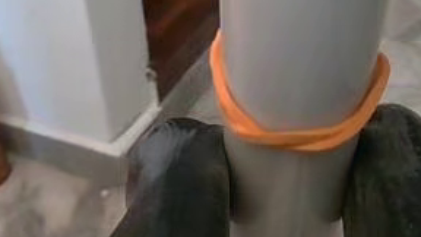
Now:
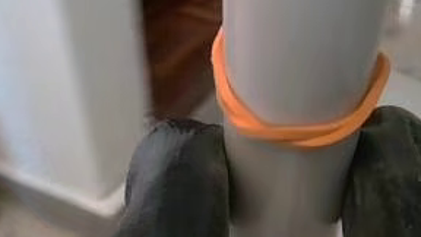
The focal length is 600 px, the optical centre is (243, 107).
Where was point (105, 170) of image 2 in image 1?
[114, 117]
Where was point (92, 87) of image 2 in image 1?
[103, 34]
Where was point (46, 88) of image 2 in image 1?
[62, 36]
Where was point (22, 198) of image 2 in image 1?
[35, 151]
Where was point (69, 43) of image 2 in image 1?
out of view
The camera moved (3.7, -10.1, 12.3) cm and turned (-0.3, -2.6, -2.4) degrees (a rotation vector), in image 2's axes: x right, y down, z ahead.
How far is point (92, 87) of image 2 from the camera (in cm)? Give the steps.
In image 1: (103, 34)
Lens distortion: small
Without the rotation = (103, 34) rotated by (0.3, 2.6, 2.4) degrees = (135, 26)
Disparity in y = 26 − 87 = -61 px
Pixels from centre = 26 − 107 = -81 px
Depth = (focal length × move down − pixels from centre × move ahead) ÷ disparity = (600 × (-10.1) − (-81) × 12.3) ÷ (-61) = (-6060 − (-996.3)) ÷ (-61) = -5063.7 ÷ (-61) = 83.0 cm
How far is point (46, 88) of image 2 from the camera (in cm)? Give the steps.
In image 1: (62, 36)
Lens distortion: small
Without the rotation = (62, 36) rotated by (0.3, 2.6, 2.4) degrees = (94, 27)
Disparity in y = 27 − 88 = -61 px
Pixels from centre = 27 − 107 = -80 px
Depth = (focal length × move down − pixels from centre × move ahead) ÷ disparity = (600 × (-10.1) − (-80) × 12.3) ÷ (-61) = (-6060 − (-984)) ÷ (-61) = -5076 ÷ (-61) = 83.2 cm
